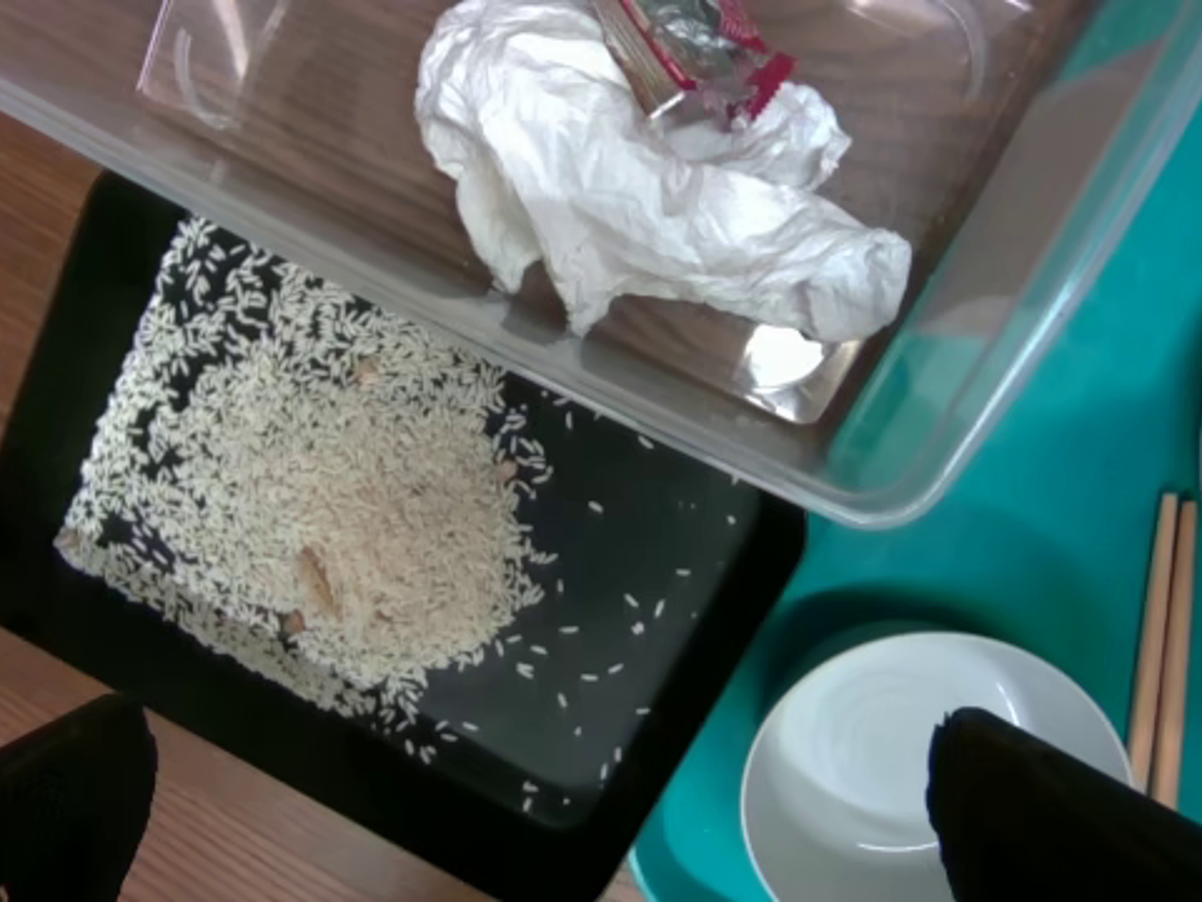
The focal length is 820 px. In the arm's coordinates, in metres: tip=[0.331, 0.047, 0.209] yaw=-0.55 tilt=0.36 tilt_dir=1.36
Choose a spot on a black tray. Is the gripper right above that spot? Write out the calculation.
Black tray: pixel (547, 853)
Going straight down, the gripper lands at: (615, 475)
Gap right in the picture ≈ -0.023 m
Gap up in the picture ≈ -0.154 m
Picture right, in the arm's axes = (cos(yaw), sin(yaw)) = (cos(-0.55), sin(-0.55)) = (0.853, -0.523)
Picture up, in the arm's axes = (-sin(yaw), cos(yaw)) = (0.523, 0.853)
Move = gap right × picture right + gap up × picture up = -0.023 × (0.853, -0.523) + (-0.154) × (0.523, 0.853) = (-0.100, -0.119) m
Target = tip + move = (0.331, 0.047) + (-0.100, -0.119) = (0.231, -0.072) m
Distance to move = √((-0.100)² + (-0.119)²) = 0.155 m
Lined up (within 0.02 m)? 0.155 ≥ 0.02, so no
